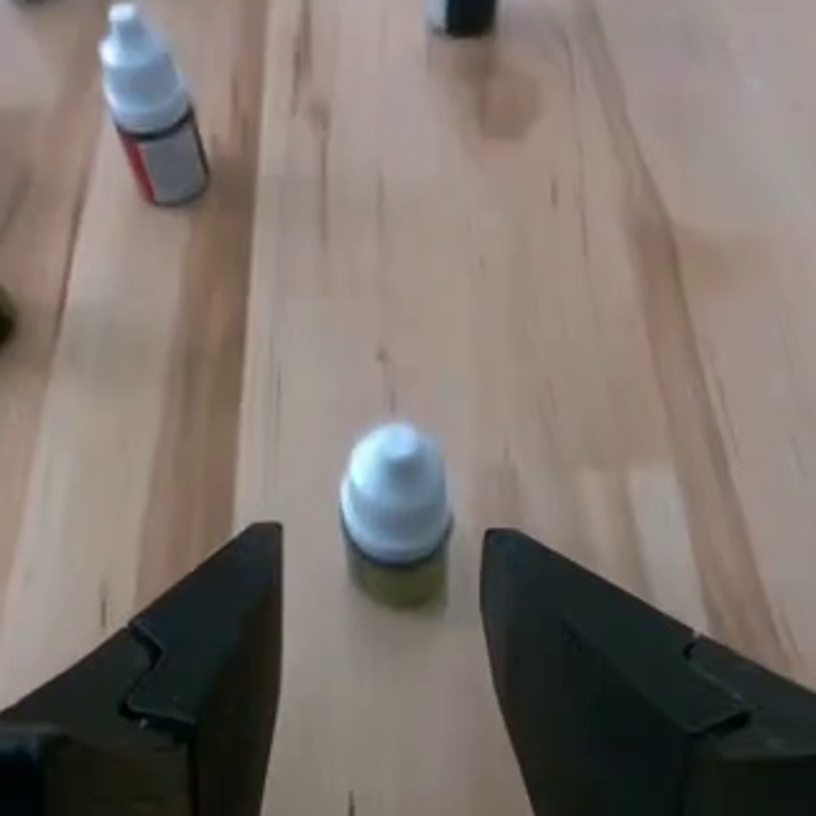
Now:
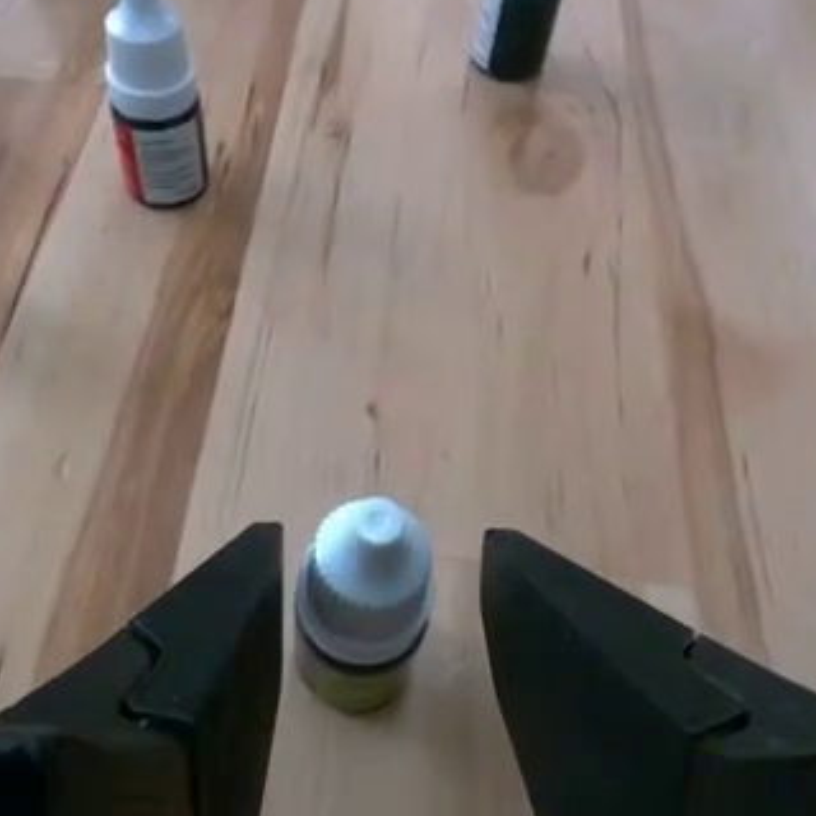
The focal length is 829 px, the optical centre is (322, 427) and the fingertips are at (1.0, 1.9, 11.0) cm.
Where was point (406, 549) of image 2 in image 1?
[425, 459]
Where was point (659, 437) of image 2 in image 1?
[632, 340]
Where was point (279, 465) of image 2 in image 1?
[308, 415]
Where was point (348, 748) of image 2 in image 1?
[393, 639]
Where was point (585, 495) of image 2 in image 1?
[572, 398]
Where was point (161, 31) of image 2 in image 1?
[149, 52]
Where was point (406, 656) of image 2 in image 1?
[438, 551]
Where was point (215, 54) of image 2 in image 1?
[196, 56]
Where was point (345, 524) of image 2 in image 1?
[371, 447]
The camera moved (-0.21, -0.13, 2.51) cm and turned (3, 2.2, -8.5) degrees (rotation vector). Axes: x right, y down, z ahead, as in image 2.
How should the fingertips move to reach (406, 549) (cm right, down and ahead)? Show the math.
Match in image 1: (425, 459)
Lens distortion: small
Without the rotation = (425, 459) rotated by (-3, -2.2, 8.5) degrees = (384, 515)
Shift in y = 515 - 549 = -34 px
Pixels from centre = 515 - 427 = 88 px
Depth = (focal length * move down - pixels from centre * move ahead) / shift = (829 * (-0.13) - 88 * 2.51) / (-34) = (-107.77 - 220.88) / (-34) = -328.65 / (-34) = 9.7 cm
Right of the camera = (x - centre x) * depth / focal length = (406 - 322) * 9.7 / 829 = 1.0 cm
Down from the camera = (y - centre y) * depth / focal length = (549 - 427) * 9.7 / 829 = 1.4 cm
Offset = (right, down, depth) - fingertips = (1.0, 1.4, 9.7) - (1.0, 1.9, 11.0) = (0.0, -0.5, -1.3) cm
Would closing now pinch that exact spot? yes
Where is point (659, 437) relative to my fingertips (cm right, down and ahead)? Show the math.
Match in image 1: (632, 340)
Lens distortion: small
Without the rotation = (632, 340) rotated by (-3, -2.2, 8.5) degrees = (602, 428)
Shift in x = 602 - 659 = -57 px
Pixels from centre = 602 - 322 = 280 px
Depth = (focal length * move right - pixels from centre * move ahead) / shift = (829 * (-0.21) - 280 * 2.51) / (-57) = (-174.09 - 702.8) / (-57) = -876.89 / (-57) = 15.4 cm
Right of the camera = (x - centre x) * depth / focal length = (659 - 322) * 15.4 / 829 = 6.3 cm
Down from the camera = (y - centre y) * depth / focal length = (437 - 427) * 15.4 / 829 = 0.2 cm
Offset = (right, down, depth) - fingertips = (6.3, 0.2, 15.4) - (1.0, 1.9, 11.0) = (5.3, -1.7, 4.4) cm
Would closing now pinch that exact spot? no
